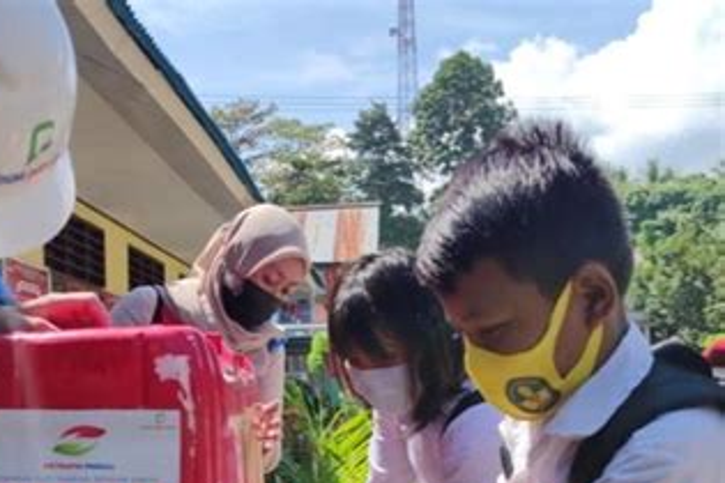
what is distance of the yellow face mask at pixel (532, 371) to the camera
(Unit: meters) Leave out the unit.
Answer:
1.68
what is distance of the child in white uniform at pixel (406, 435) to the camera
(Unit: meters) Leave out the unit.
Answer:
2.48
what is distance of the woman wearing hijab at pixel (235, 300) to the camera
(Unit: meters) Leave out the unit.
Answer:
2.84
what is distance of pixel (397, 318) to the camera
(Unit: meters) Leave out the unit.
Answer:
2.34
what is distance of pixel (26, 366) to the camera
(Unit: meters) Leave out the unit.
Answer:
1.68
